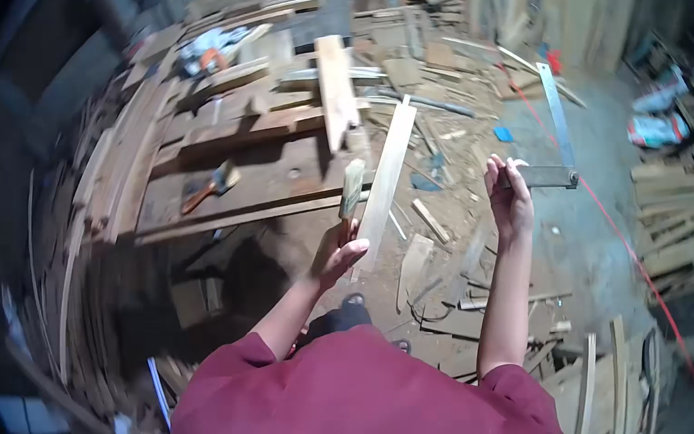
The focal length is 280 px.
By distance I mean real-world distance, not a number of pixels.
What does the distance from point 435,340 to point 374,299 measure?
1.202 ft

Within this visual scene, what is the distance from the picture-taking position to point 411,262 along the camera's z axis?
138.6 cm

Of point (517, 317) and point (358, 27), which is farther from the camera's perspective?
point (358, 27)

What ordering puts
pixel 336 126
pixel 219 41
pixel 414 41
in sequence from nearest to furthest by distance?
pixel 336 126
pixel 219 41
pixel 414 41

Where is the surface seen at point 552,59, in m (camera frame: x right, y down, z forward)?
(1.598, -1.303, 1.543)

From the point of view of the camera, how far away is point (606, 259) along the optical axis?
1183 mm

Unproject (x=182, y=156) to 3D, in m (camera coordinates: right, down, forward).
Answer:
(-0.467, -0.167, 0.679)

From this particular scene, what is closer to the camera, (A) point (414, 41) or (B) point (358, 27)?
(A) point (414, 41)

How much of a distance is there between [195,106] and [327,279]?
72.9cm

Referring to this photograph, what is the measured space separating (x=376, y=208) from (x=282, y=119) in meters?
0.369

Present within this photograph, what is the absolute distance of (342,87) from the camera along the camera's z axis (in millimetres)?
642

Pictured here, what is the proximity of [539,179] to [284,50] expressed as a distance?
3.012 feet

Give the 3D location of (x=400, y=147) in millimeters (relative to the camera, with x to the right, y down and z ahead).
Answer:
(82, -110, 429)

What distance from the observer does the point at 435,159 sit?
5.025ft

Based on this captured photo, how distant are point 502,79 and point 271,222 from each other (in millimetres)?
1771

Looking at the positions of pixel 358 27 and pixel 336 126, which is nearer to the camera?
pixel 336 126

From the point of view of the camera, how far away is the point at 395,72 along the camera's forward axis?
1669 mm

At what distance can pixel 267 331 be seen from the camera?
1.295ft

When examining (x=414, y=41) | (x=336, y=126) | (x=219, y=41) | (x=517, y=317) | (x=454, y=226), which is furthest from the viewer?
(x=414, y=41)

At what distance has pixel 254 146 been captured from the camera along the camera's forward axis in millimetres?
658

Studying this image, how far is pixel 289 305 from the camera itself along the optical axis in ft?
1.351

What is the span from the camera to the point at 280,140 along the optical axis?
659 millimetres

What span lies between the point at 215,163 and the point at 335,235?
1.458 feet
